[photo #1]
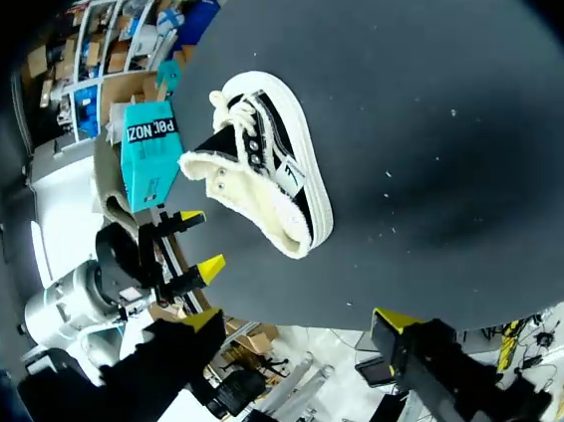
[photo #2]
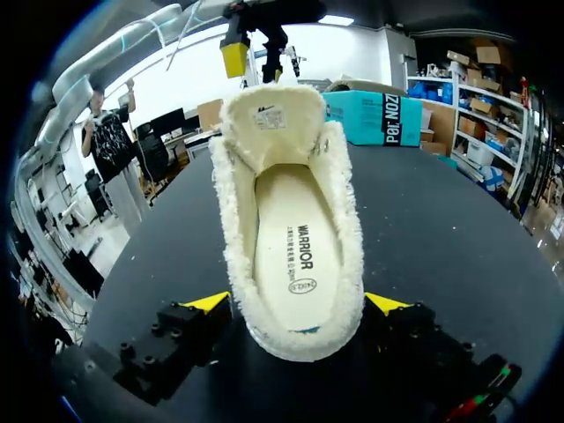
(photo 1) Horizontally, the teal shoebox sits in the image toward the left.
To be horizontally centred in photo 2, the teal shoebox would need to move left.
